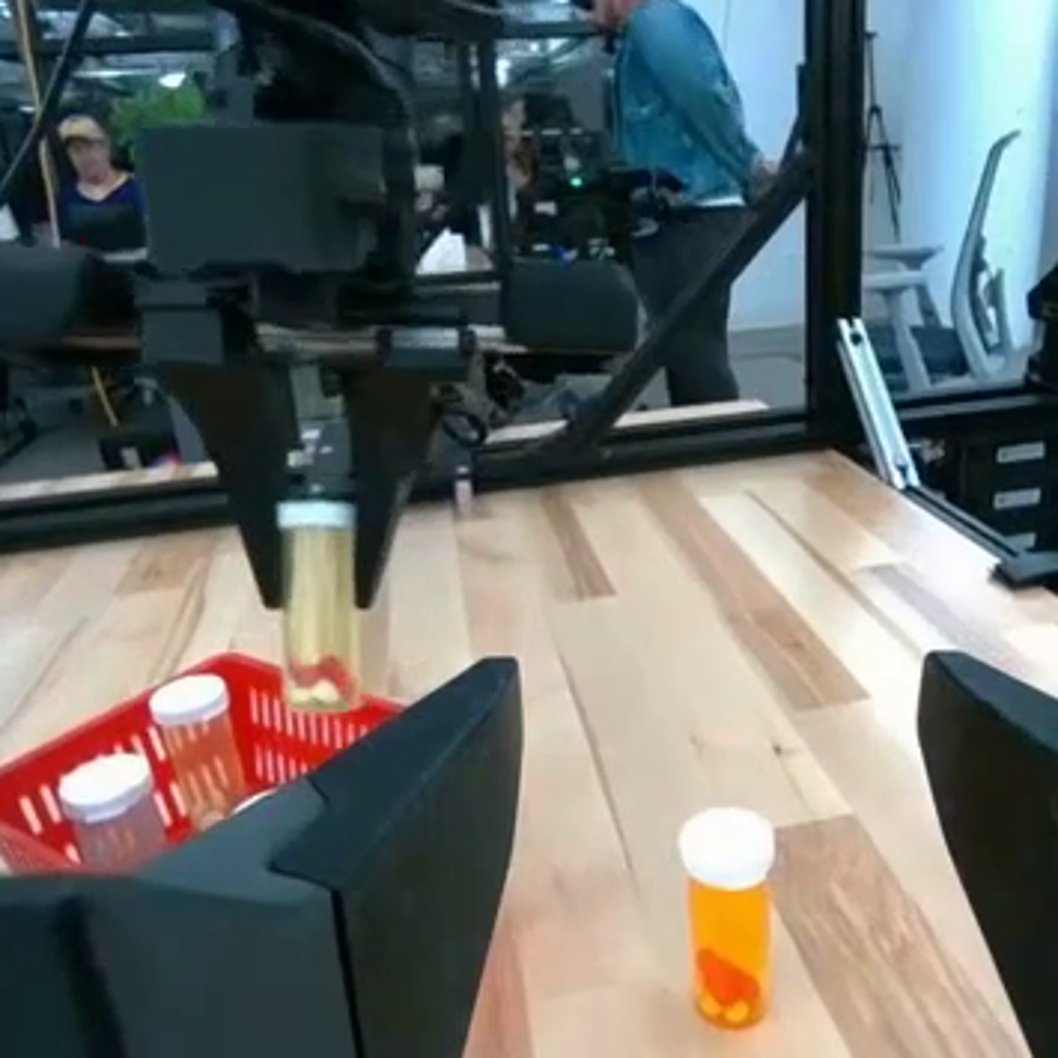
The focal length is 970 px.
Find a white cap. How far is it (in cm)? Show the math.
Position in the image: (731, 832)
Endpoints: (680, 849), (773, 849)
Size in the image = 773 − 680 = 93 px
True size ≈ 2.6 cm
Depth = focal length × true size ÷ size in the image = 970 × 2.6 ÷ 93 = 27.1 cm
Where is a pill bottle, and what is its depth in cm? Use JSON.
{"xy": [108, 803], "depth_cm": 29.6}
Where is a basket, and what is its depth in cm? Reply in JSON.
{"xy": [287, 740], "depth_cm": 39.1}
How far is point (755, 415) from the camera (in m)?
0.89
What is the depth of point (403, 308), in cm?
27.7
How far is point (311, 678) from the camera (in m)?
0.28
